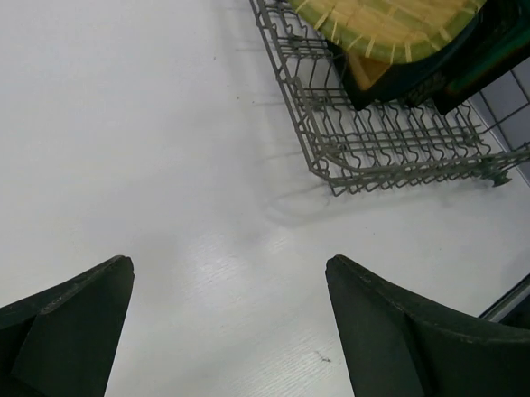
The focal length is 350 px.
Prompt: How deep is the woven plate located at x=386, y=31 relative to the fingertips, in the gripper's pointing direction (m)?
Response: 0.219

Prompt: right of the claw: the woven plate? Yes or no?
Response: Yes.

